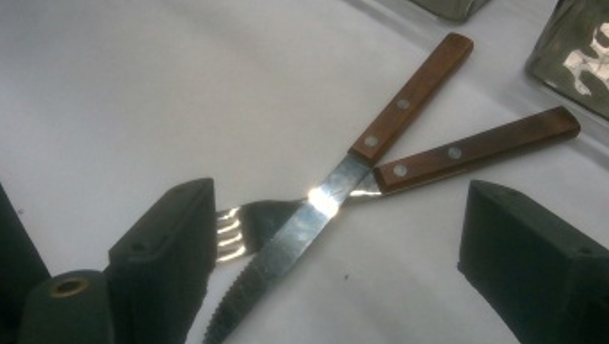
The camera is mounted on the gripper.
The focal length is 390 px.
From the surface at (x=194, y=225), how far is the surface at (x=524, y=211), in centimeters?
7.0 cm

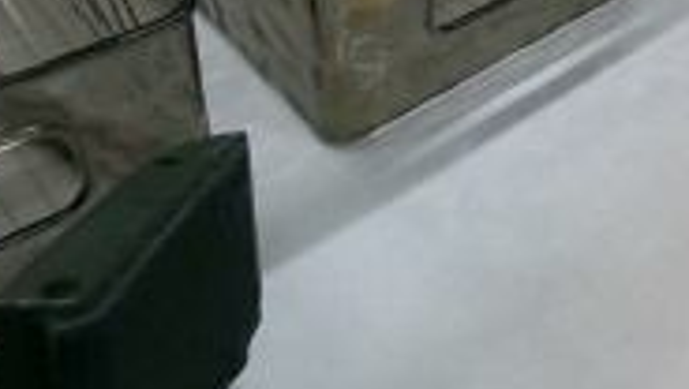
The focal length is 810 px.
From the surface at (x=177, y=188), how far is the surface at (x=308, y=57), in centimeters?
15.5 cm

